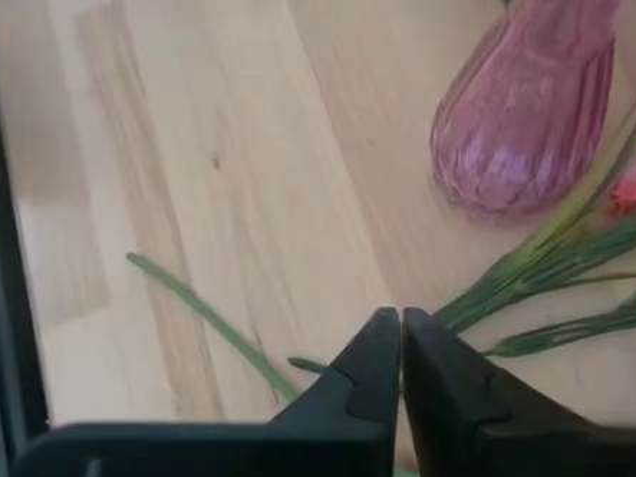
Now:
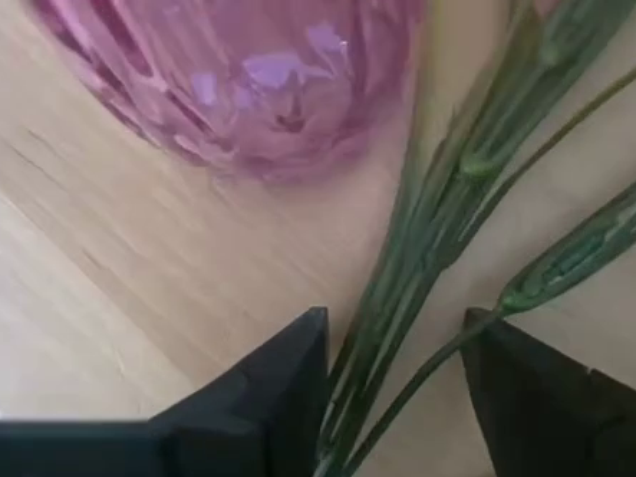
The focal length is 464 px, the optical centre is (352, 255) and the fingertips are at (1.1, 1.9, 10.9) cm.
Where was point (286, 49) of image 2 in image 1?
[524, 168]
